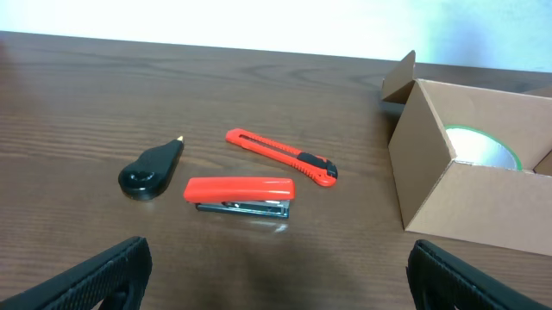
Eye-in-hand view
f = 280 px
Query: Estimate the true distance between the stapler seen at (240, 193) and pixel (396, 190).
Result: 179mm
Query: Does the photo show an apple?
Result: no
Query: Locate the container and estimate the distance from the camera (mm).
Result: (467, 186), 226mm
